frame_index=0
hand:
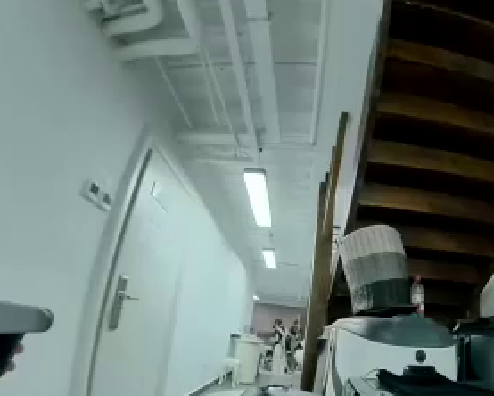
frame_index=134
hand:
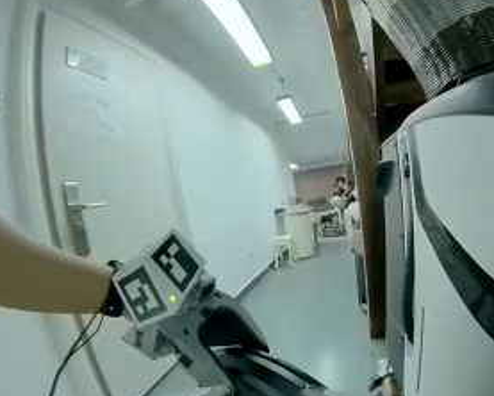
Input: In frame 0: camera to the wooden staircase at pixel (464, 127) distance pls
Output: approx. 119 centimetres
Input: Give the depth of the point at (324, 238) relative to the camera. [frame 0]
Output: approx. 215 centimetres
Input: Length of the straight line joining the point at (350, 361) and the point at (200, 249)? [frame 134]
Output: approx. 134 centimetres
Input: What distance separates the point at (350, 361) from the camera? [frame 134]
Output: approx. 120 centimetres
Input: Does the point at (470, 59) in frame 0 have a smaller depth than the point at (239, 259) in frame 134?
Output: yes
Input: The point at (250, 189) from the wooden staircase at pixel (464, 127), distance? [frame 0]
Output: approx. 182 centimetres
